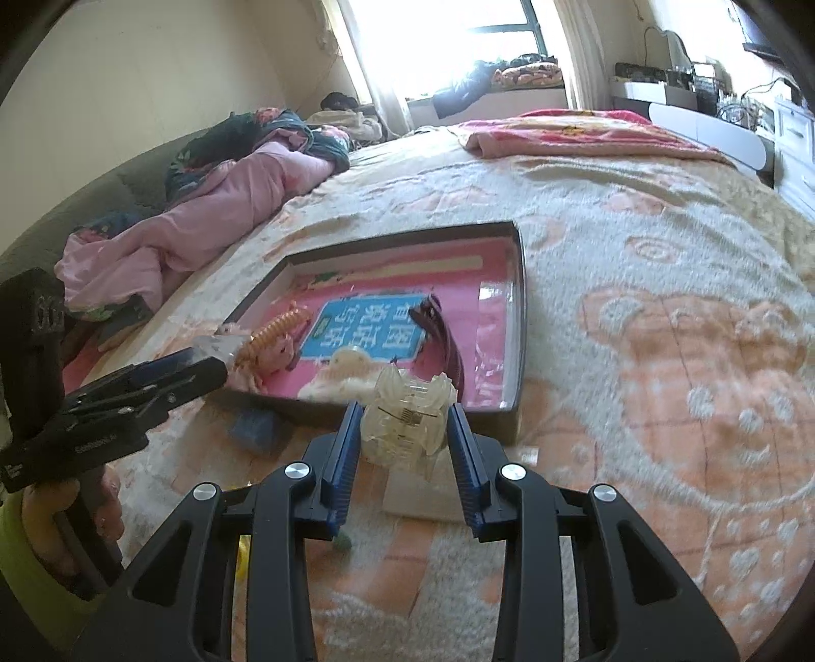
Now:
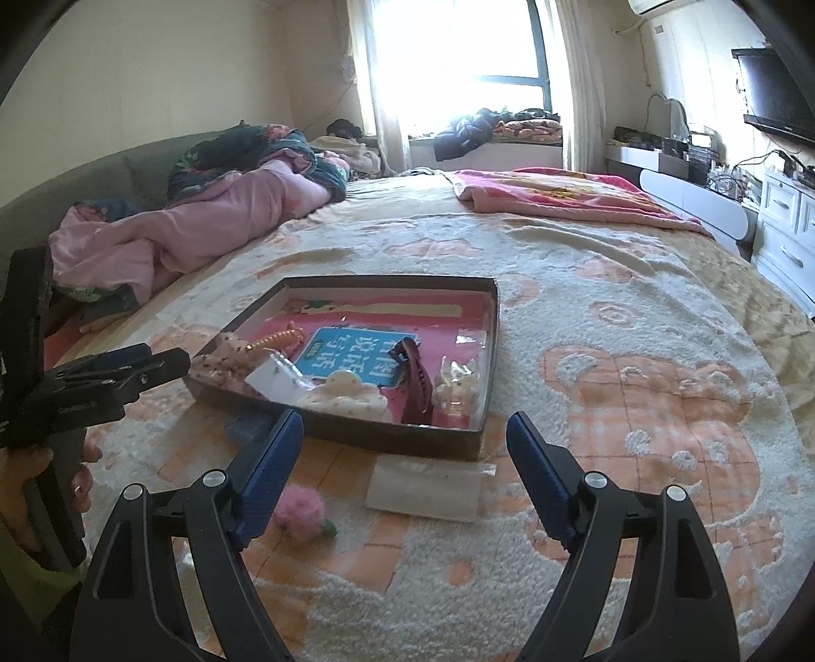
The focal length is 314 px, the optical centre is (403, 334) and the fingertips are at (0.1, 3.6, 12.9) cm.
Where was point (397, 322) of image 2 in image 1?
[410, 283]
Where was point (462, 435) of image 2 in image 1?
[493, 413]
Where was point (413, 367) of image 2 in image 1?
[432, 333]
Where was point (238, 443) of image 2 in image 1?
[242, 445]
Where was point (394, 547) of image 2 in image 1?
[419, 560]
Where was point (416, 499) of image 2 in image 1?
[443, 499]
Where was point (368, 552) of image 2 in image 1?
[388, 567]
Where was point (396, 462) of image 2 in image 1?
[415, 454]
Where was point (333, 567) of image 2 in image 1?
[349, 586]
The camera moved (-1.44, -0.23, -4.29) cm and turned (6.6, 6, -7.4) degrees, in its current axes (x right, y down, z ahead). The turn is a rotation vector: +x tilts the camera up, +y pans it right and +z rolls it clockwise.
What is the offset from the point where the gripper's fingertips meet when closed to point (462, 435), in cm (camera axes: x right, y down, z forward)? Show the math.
In image 1: (493, 413)
Lens distortion: small
Corrected for the turn = (493, 413) rotated by (-6.6, -6, 7.4) degrees = (448, 460)
Disparity in y = 460 - 435 = 25 px
Pixels from centre = 460 - 334 = 126 px
Depth = (focal length × move down - pixels from centre × move ahead) / disparity = (314 × (-0.23) - 126 × (-4.29)) / 25 = (-72.22 - (-540.54)) / 25 = 468.32 / 25 = 18.7 cm
Right of the camera ≈ 3.7 cm
Down from the camera ≈ 6.3 cm
Offset = (right, down, depth) - fingertips = (3.7, 6.3, 18.7) - (0.1, 3.6, 12.9) = (3.6, 2.7, 5.8) cm
Between the fingers? no
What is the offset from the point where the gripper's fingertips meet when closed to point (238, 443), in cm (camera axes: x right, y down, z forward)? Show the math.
In image 1: (242, 445)
Lens distortion: noticeable, but triangulation still works here
Corrected for the turn = (242, 445) rotated by (-6.6, -6, 7.4) degrees = (171, 470)
Disparity in x = 171 - 238 = -67 px
Pixels from centre = 171 - 403 = -232 px
Depth = (focal length × move right - pixels from centre × move ahead) / disparity = (314 × (-1.44) - (-232) × (-4.29)) / (-67) = (-452.16 - 995.28) / (-67) = -1447.44 / (-67) = 21.6 cm
Right of the camera ≈ -13.4 cm
Down from the camera ≈ 8.7 cm
Offset = (right, down, depth) - fingertips = (-13.4, 8.7, 21.6) - (0.1, 3.6, 12.9) = (-13.5, 5.1, 8.7) cm
Between the fingers? no
